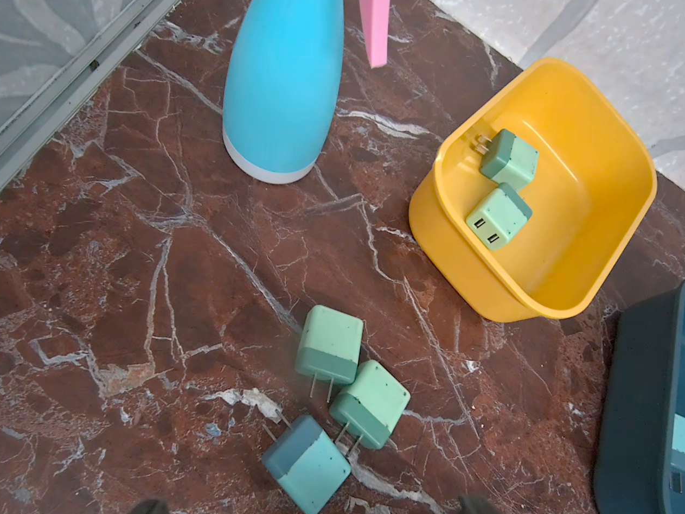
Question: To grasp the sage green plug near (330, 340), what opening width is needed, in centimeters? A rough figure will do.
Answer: about 4 centimeters

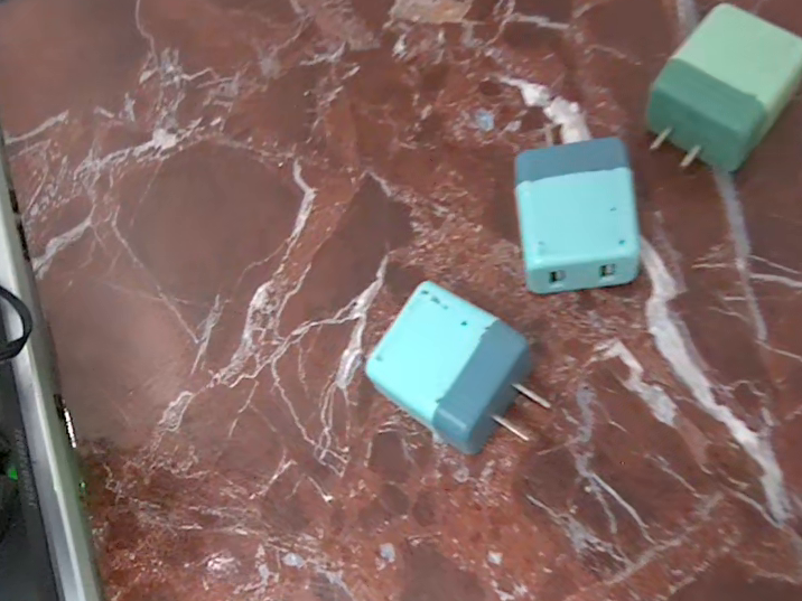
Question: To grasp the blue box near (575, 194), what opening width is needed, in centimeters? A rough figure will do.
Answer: about 4 centimeters

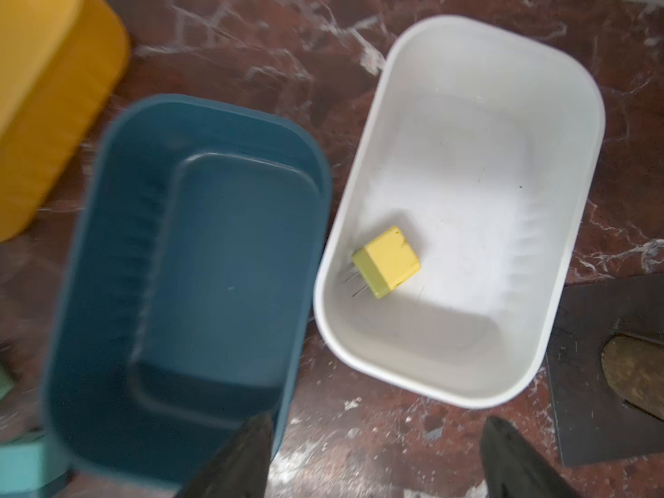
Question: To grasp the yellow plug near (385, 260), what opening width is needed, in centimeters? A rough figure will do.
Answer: about 4 centimeters

